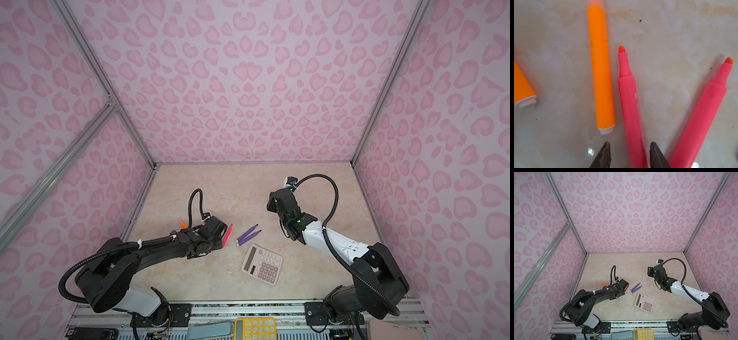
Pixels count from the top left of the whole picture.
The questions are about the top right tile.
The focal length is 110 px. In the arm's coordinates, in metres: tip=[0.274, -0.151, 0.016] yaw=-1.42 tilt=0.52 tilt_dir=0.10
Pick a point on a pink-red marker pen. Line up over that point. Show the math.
Pink-red marker pen: at (629, 105)
Where the gripper would land: (628, 149)
Gap right in the picture ≈ 0.001 m
Gap up in the picture ≈ 0.034 m
Picture right, in the arm's axes = (cos(yaw), sin(yaw)) = (cos(-1.42), sin(-1.42)) = (0.150, -0.989)
Picture up, in the arm's axes = (-sin(yaw), cos(yaw)) = (0.989, 0.150)
Move = gap right · picture right + gap up · picture up = 0.001 · (0.150, -0.989) + 0.034 · (0.989, 0.150) = (0.034, 0.004) m
Goal = tip + move = (0.274, -0.151) + (0.034, 0.004) = (0.308, -0.147) m
Length of the move = √(0.034² + 0.004²) = 0.034 m
Lined up before moving (within 0.02 m)? 0.034 ≥ 0.02, so no
